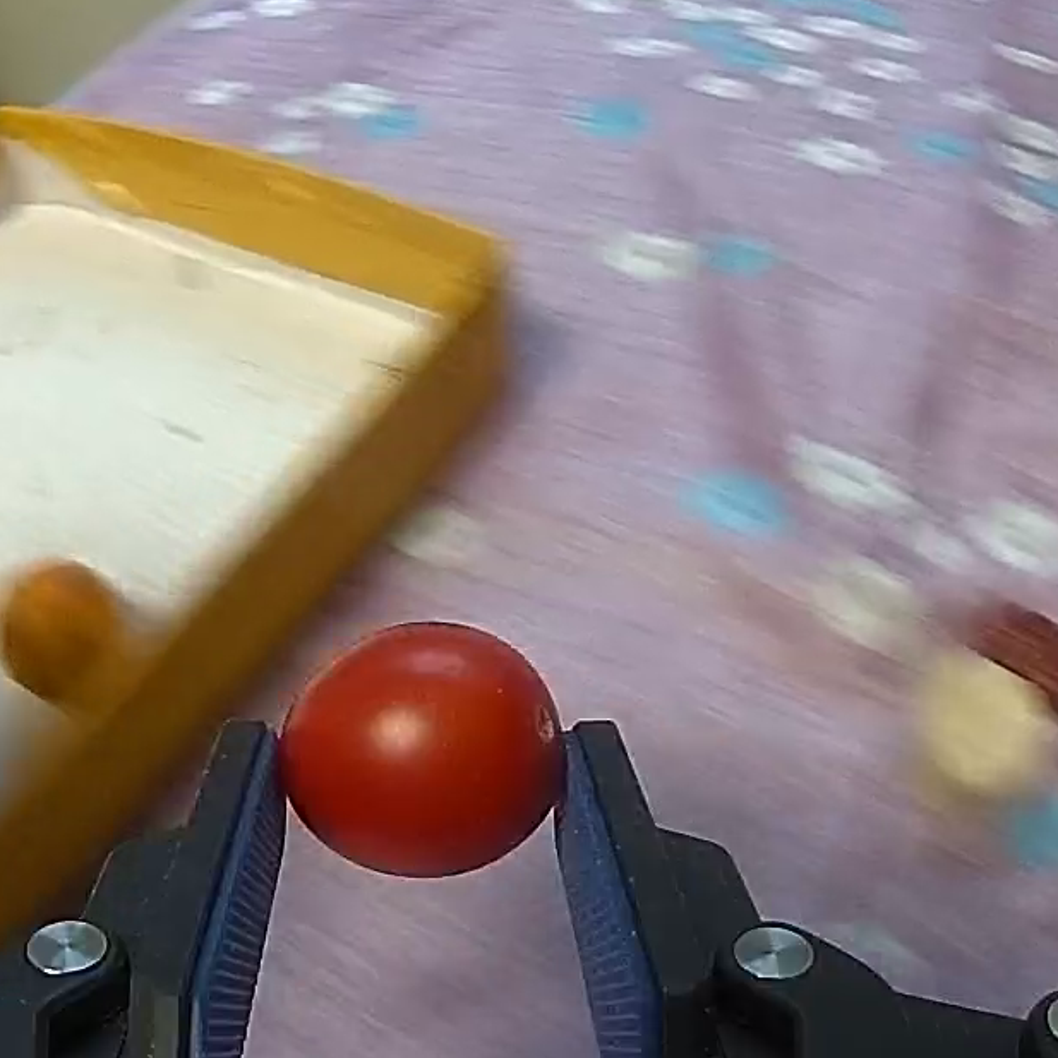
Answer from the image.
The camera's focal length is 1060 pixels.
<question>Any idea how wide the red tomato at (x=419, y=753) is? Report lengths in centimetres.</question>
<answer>3.1</answer>
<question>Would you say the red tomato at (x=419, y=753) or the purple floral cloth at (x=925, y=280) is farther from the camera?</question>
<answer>purple floral cloth</answer>
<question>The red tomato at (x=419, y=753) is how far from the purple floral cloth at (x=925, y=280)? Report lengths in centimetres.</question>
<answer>24.3</answer>
